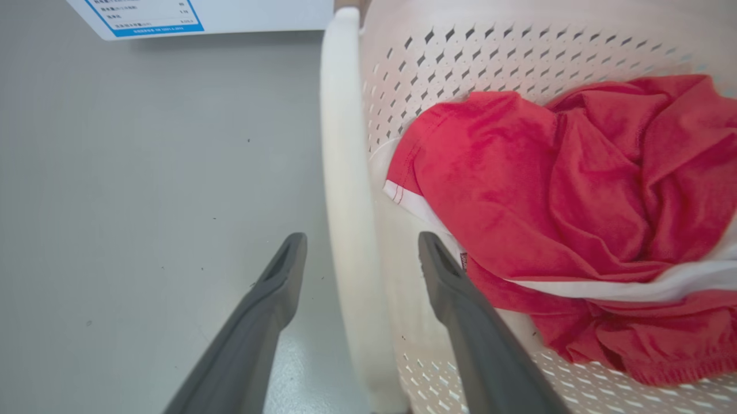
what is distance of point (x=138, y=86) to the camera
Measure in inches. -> 9.3 inches
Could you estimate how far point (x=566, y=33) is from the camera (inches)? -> 6.9 inches
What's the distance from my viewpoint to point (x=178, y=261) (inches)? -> 8.4 inches
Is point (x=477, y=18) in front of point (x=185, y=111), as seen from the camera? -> yes
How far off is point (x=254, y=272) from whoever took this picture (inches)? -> 8.6 inches
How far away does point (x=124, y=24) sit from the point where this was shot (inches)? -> 8.2 inches
